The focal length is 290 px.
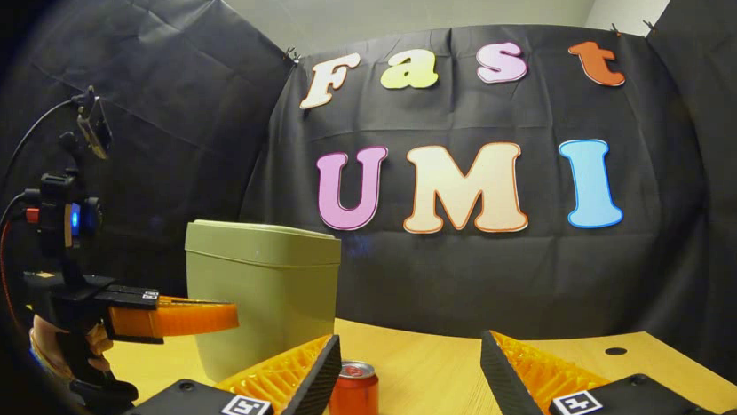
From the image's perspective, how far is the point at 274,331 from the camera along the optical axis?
30.0cm

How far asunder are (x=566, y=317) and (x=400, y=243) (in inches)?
21.42

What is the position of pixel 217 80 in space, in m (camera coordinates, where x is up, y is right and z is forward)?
(0.604, -0.676, 0.965)

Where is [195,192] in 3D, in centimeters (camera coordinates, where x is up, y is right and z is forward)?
(6.5, -66.7, 93.1)

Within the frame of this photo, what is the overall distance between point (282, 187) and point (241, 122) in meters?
0.41

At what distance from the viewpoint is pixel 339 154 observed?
1.04 m

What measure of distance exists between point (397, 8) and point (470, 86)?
1.05 m

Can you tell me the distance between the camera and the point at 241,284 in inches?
12.22

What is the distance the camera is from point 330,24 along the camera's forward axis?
1.63 m

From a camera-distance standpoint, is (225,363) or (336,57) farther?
(336,57)

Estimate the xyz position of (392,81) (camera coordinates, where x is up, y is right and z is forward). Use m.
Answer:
(0.604, 0.082, 1.082)

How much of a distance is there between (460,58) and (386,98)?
0.39 meters

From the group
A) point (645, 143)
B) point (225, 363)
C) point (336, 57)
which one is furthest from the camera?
point (336, 57)

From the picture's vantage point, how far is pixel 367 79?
3.745 ft

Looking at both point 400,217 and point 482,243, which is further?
point 400,217

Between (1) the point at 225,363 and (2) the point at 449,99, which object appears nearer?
(1) the point at 225,363

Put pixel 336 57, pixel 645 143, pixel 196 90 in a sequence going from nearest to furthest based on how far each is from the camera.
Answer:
pixel 645 143 < pixel 196 90 < pixel 336 57

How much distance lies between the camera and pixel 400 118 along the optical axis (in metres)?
0.99

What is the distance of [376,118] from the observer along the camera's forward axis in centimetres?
103.4

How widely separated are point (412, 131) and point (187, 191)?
86.6 cm

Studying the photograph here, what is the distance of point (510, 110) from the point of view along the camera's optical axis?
82.4 centimetres

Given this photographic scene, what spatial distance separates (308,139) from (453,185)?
0.66 metres

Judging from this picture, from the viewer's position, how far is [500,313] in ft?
2.13
